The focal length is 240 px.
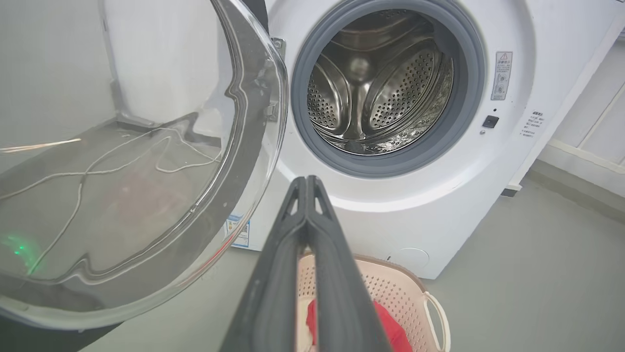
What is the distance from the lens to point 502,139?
1.463 feet

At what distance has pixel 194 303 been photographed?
550mm

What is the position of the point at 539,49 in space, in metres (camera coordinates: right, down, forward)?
(0.360, -0.188, 0.355)

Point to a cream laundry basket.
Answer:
(420, 294)

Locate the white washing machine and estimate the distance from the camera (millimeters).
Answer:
(439, 206), 529 millimeters

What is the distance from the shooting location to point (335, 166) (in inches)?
20.26

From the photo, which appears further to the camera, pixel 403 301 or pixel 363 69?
pixel 363 69

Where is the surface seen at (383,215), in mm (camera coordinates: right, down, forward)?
(169, 106, 553)

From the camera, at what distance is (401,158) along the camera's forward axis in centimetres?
51.4

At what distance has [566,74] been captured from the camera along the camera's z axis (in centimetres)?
36.9

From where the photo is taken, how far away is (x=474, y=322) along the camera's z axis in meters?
0.613

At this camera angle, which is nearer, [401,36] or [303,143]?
[303,143]

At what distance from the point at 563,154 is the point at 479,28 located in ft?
5.360

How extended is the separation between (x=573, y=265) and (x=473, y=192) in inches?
30.90

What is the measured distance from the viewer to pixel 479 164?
18.77 inches

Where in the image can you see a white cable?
(122, 165)

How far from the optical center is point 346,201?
1.821ft

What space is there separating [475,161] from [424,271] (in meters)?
0.346

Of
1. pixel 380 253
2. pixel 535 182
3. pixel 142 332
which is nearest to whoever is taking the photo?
pixel 142 332

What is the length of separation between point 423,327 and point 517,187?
3.666ft
